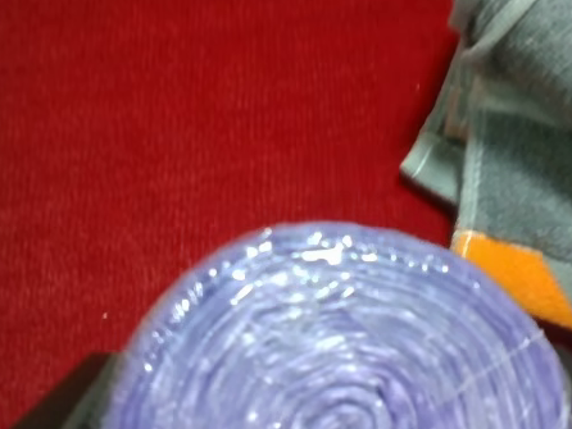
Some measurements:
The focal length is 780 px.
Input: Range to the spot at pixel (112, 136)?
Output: 11 inches
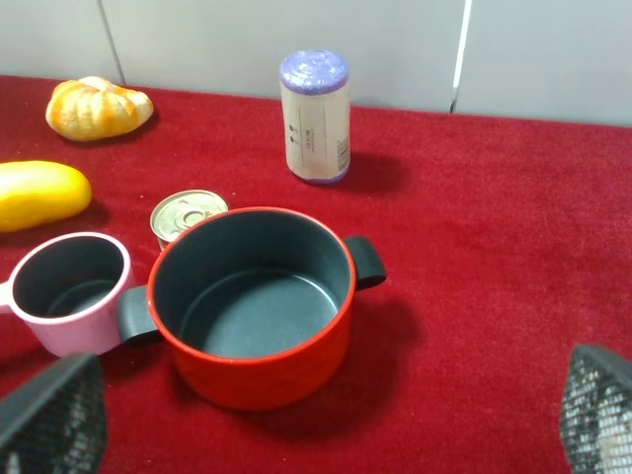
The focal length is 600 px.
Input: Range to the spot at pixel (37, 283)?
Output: 18 inches
